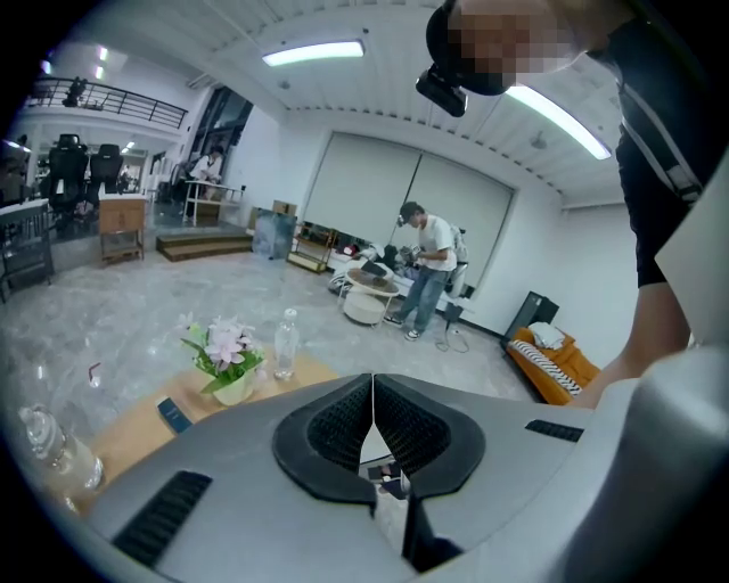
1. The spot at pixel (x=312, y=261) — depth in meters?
About 2.8 m
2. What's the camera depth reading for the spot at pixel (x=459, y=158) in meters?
About 2.2 m
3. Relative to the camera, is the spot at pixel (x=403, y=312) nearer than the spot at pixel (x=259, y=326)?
No
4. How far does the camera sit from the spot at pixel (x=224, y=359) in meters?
About 0.3 m
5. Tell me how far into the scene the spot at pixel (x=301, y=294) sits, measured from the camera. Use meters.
About 2.0 m
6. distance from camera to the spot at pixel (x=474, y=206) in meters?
About 2.5 m
